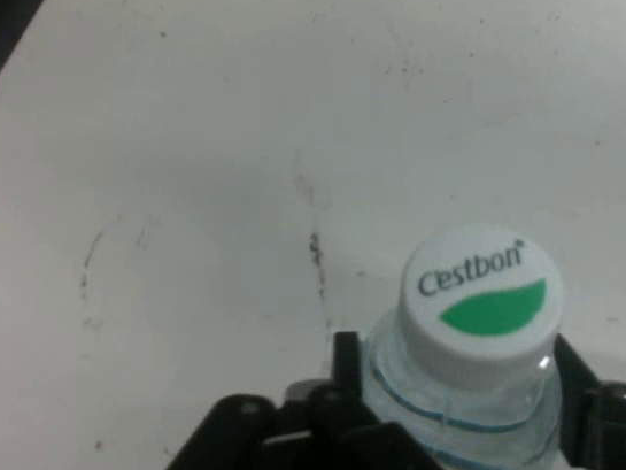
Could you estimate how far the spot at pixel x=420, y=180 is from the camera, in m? The spot at pixel x=420, y=180 sits about 0.38 m away.
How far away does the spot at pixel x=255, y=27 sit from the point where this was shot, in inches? That's 18 in.
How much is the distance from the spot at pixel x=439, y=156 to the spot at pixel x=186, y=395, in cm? Just about 19 cm.
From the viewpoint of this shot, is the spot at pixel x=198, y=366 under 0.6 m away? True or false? True
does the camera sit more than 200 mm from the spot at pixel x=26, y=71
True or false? True
